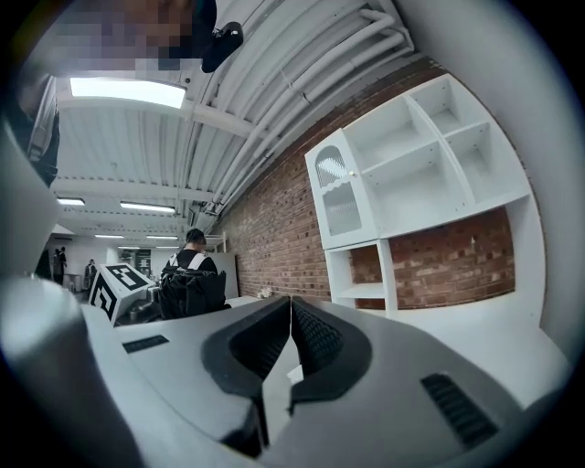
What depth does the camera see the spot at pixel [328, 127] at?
42.9 inches
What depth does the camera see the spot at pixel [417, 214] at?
23.2 inches
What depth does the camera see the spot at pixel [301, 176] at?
52.3 inches
